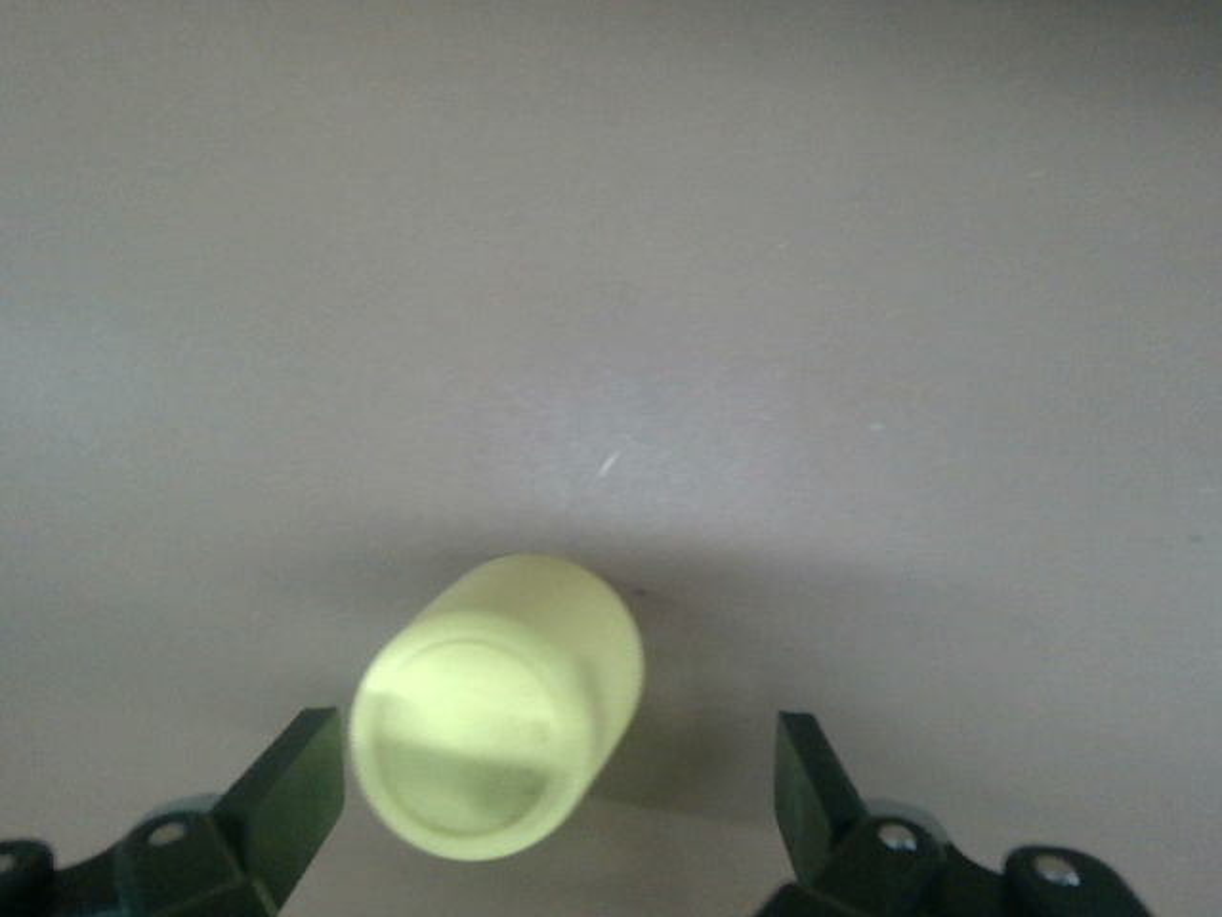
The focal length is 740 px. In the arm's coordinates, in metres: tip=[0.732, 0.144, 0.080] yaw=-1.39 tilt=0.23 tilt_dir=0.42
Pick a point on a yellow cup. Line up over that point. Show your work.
Yellow cup: at (489, 715)
Where the gripper would land: (567, 730)
Gap right in the picture: about -0.017 m
Gap up in the picture: about 0.003 m
Picture right, in the arm's axes = (cos(yaw), sin(yaw)) = (cos(-1.39), sin(-1.39)) = (0.180, -0.984)
Picture up, in the arm's axes = (-sin(yaw), cos(yaw)) = (0.984, 0.180)
Move = gap right * picture right + gap up * picture up = -0.017 * (0.180, -0.984) + 0.003 * (0.984, 0.180) = (0.000, 0.017) m
New position = tip + move = (0.732, 0.144) + (0.000, 0.017) = (0.732, 0.161) m
Distance to move = sqrt(0.000^2 + 0.017^2) = 0.017 m
Already lined up (within 0.02 m)? 0.017 < 0.02, so yes
